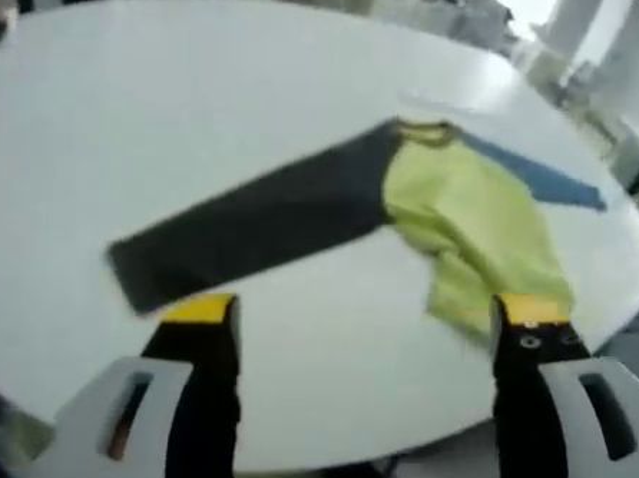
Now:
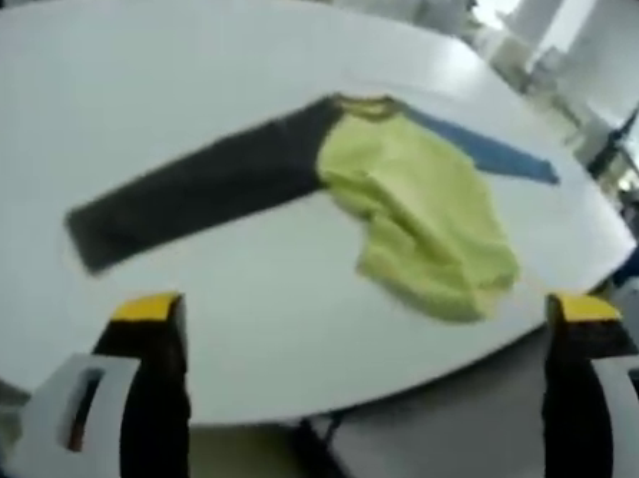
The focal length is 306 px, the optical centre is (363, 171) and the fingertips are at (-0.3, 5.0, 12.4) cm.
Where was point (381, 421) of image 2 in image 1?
[442, 460]
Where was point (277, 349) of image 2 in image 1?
[341, 395]
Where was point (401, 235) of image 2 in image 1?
[469, 272]
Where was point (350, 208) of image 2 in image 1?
[418, 244]
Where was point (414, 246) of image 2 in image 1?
[481, 284]
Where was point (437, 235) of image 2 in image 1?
[503, 271]
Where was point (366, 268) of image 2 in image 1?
[437, 310]
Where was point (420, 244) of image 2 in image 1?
[486, 280]
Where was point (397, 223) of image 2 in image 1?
[465, 260]
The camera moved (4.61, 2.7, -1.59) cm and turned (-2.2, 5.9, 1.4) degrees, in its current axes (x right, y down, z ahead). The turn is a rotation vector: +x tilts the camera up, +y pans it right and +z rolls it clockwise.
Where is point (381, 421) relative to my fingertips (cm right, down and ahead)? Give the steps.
In image 1: (442, 460)
Lens distortion: too large to triangulate
Depth ≈ 20.7 cm
Right of the camera ≈ 1.7 cm
Down from the camera ≈ 22.7 cm
Offset = (right, down, depth) - fingertips = (1.7, 22.7, 20.7) - (-0.3, 5.0, 12.4) = (2.0, 17.7, 8.3) cm
Between the fingers? no
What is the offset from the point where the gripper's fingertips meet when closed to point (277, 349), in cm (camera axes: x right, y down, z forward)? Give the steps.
In image 1: (341, 395)
Lens distortion: too large to triangulate
Depth ≈ 23.1 cm
Right of the camera ≈ -7.7 cm
Down from the camera ≈ 16.0 cm
Offset = (right, down, depth) - fingertips = (-7.7, 16.0, 23.1) - (-0.3, 5.0, 12.4) = (-7.4, 11.0, 10.7) cm
Between the fingers? no
